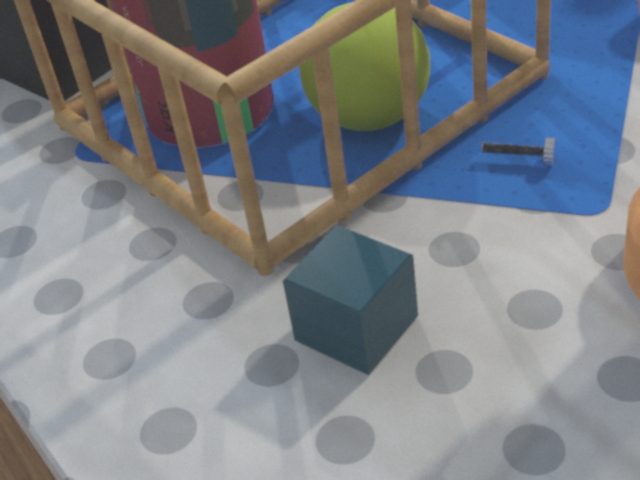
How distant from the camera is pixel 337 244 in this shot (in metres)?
0.459

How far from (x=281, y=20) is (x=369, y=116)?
154 mm

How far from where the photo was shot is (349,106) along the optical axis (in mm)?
544

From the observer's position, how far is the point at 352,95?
0.540 meters

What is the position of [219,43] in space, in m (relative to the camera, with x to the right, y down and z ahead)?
(-0.051, -0.099, 0.540)

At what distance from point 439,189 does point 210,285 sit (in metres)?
0.125

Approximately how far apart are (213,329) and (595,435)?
0.174 m

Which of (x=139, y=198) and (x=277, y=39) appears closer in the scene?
(x=139, y=198)

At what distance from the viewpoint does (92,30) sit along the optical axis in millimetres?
632

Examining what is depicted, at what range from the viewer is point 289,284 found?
44.6cm

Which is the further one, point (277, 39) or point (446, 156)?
point (277, 39)

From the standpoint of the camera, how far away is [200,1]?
52.1 cm

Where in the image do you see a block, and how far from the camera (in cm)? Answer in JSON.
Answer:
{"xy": [352, 298], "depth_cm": 43.4}

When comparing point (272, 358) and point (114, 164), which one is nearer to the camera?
point (272, 358)

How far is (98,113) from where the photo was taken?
566 millimetres

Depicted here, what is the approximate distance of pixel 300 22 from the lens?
669 mm

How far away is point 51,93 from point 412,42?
0.216 metres

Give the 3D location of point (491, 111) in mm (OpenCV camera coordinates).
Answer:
(92, -69, 570)
